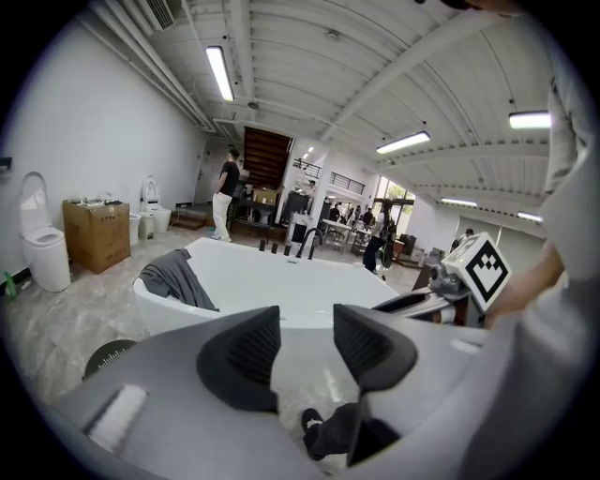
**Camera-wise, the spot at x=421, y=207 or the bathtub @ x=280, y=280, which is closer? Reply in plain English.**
The nearer one is the bathtub @ x=280, y=280.

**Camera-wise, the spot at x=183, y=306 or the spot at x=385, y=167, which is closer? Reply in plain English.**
The nearer one is the spot at x=183, y=306.

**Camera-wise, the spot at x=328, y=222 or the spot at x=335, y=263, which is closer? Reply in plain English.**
The nearer one is the spot at x=335, y=263.

